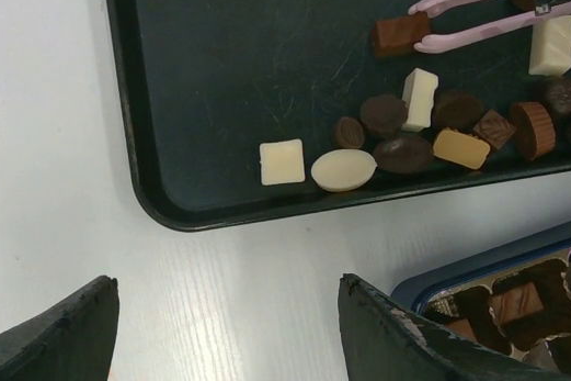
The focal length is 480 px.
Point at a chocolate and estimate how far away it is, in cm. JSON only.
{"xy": [404, 152], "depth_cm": 29.4}
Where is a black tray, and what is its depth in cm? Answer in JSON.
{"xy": [247, 63], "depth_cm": 32.6}
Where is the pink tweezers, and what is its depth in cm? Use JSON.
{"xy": [436, 3], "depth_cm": 30.6}
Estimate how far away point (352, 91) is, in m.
0.318
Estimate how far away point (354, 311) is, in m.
0.127
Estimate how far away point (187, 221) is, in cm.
31.2
